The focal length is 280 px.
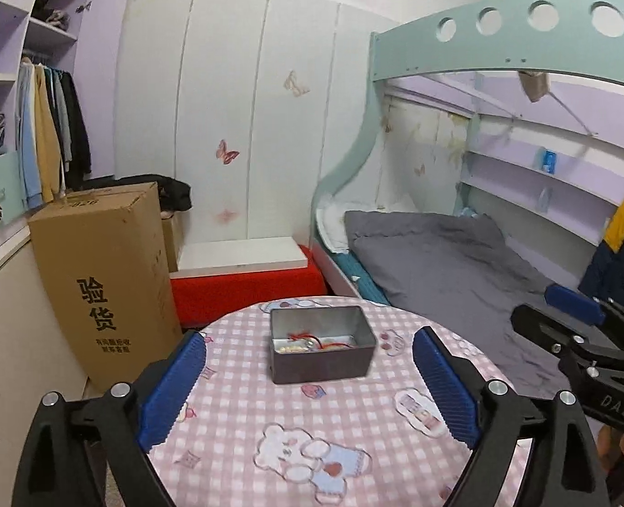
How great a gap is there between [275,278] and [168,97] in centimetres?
107.7

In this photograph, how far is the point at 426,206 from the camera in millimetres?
1869

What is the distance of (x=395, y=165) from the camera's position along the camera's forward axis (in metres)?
1.664

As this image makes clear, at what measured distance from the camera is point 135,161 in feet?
3.909

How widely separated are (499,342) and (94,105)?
6.477 ft

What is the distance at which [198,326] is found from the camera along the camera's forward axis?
131.1 cm

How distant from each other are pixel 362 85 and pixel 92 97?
1455mm

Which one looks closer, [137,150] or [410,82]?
[137,150]

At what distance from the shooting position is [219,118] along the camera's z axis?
1259 mm

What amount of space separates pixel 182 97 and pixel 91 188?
2.112 feet

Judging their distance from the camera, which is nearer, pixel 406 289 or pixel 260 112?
pixel 406 289

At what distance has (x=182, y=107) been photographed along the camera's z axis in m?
1.166

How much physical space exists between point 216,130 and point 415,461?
1482 millimetres

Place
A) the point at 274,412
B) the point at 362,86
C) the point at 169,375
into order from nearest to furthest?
the point at 169,375, the point at 274,412, the point at 362,86

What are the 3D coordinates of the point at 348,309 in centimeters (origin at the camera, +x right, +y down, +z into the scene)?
(5.8, 8.9, 44.3)

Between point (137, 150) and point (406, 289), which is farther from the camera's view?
point (137, 150)

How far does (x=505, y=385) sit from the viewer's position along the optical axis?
67 mm

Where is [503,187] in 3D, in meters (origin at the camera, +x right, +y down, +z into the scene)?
(1.279, -0.441, 1.531)

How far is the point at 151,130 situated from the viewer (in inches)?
45.58

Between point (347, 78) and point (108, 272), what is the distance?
1.468m

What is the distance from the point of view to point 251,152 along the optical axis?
1388 mm

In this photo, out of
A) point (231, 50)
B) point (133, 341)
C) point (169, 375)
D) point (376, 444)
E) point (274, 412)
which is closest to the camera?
point (169, 375)

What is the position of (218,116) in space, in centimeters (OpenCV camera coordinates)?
(-47.1, -69.5, 125.0)
